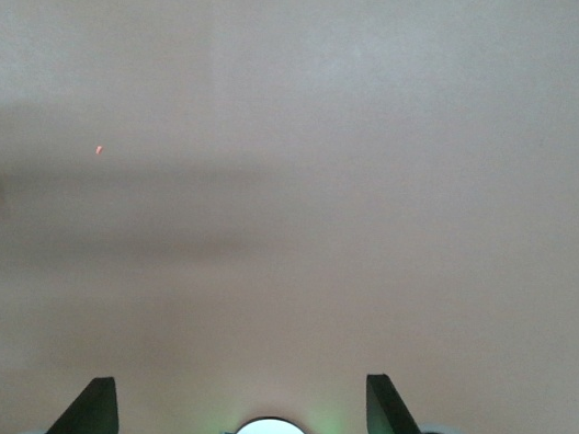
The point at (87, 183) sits 0.642 meters from the camera.
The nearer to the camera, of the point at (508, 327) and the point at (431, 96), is the point at (431, 96).
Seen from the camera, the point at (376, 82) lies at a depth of 0.599 meters.
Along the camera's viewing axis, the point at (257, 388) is 0.736 meters out.
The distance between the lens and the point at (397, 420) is 0.117 meters.
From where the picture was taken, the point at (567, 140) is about 0.617 meters away.
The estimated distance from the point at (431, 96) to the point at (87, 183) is 0.525 meters.
